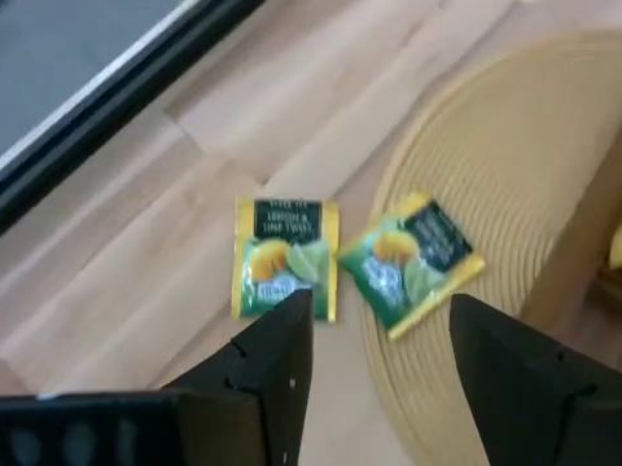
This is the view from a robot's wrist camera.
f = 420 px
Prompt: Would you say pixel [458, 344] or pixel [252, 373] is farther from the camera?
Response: Pixel [458, 344], it's more distant.

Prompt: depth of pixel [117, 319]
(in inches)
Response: Approximately 11 inches.

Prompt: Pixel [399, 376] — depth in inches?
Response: Close to 10 inches.

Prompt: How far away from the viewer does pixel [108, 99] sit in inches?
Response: Estimated at 11 inches.

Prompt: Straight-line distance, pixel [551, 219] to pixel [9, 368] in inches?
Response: ~14 inches

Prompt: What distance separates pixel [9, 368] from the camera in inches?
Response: I'd say 11 inches.

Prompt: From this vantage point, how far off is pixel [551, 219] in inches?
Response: It's roughly 10 inches from the lens.

